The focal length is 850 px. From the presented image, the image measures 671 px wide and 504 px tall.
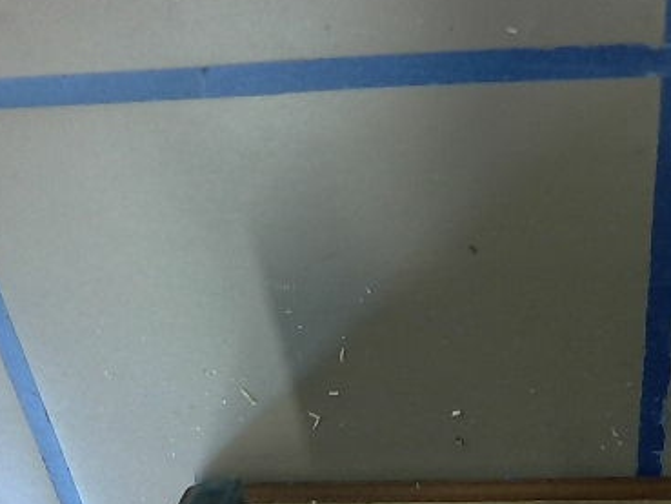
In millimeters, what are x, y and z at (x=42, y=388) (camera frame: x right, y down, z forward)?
(-113, 53, 345)

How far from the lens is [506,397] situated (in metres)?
0.303

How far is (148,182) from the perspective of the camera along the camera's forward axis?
0.950 ft

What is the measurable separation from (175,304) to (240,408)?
0.161ft

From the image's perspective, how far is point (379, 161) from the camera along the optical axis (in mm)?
268

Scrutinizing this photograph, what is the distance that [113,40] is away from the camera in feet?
0.878

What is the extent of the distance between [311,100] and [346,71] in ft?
0.048

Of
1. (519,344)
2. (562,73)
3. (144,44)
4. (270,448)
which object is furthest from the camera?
(270,448)

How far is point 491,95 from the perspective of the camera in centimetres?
25.0

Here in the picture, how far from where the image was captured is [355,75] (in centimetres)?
25.6

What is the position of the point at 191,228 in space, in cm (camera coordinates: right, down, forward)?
(-4.8, -0.8, 29.4)

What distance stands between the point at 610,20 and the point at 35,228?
7.97 inches

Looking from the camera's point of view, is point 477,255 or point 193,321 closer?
point 477,255

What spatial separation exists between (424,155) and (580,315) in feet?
0.253

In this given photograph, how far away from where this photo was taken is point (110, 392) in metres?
0.339

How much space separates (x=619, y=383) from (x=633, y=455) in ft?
0.115

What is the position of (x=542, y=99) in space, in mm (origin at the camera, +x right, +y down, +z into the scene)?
(61, -45, 247)

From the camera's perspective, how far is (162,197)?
0.955ft

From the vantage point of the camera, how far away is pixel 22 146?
0.960ft

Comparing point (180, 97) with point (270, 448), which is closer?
point (180, 97)

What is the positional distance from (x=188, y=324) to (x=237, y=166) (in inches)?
2.67

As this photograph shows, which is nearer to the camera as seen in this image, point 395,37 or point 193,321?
point 395,37

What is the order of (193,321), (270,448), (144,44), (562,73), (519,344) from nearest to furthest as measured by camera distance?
(562,73) → (144,44) → (519,344) → (193,321) → (270,448)
